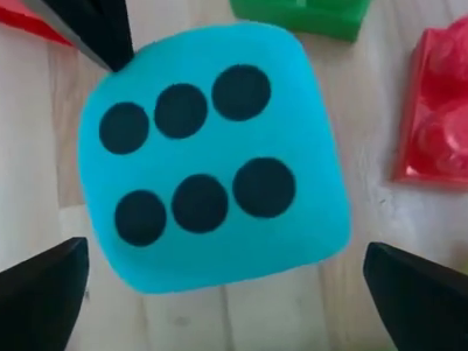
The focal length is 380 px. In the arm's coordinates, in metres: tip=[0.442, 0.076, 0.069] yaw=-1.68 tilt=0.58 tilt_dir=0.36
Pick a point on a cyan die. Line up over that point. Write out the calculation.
Cyan die: pixel (211, 178)
Spot straight below the gripper: (230, 255)
Gap right in the image ≈ -0.003 m
Gap up in the image ≈ 0.021 m
Image right, in the arm's axes = (cos(yaw), sin(yaw)) = (cos(-1.68), sin(-1.68)) = (-0.109, -0.994)
Image up, in the arm's axes = (-sin(yaw), cos(yaw)) = (0.994, -0.109)
Move = gap right × image right + gap up × image up = -0.003 × (-0.109, -0.994) + 0.021 × (0.994, -0.109) = (0.021, 0.001) m
Goal = tip + move = (0.442, 0.076) + (0.021, 0.001) = (0.463, 0.077) m
Length of the move = √(0.021² + 0.001²) = 0.021 m
Lined up already (within 0.02 m)? 0.021 ≥ 0.02, so no
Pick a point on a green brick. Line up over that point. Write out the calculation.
Green brick: pixel (313, 6)
Spot straight below the gripper: (230, 255)
Gap right in the image ≈ 0.029 m
Gap up in the image ≈ 0.108 m
Image right, in the arm's axes = (cos(yaw), sin(yaw)) = (cos(-1.68), sin(-1.68)) = (-0.109, -0.994)
Image up, in the arm's axes = (-sin(yaw), cos(yaw)) = (0.994, -0.109)
Move = gap right × image right + gap up × image up = 0.029 × (-0.109, -0.994) + 0.108 × (0.994, -0.109) = (0.104, -0.041) m
Goal = tip + move = (0.442, 0.076) + (0.104, -0.041) = (0.546, 0.035) m
Length of the move = √(0.104² + (-0.041)²) = 0.112 m
Lined up already (within 0.02 m)? 0.112 ≥ 0.02, so no
